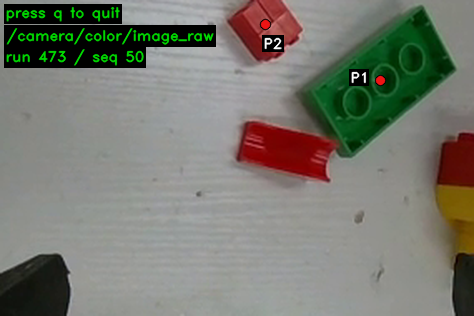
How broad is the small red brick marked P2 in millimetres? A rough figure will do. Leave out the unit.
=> 21
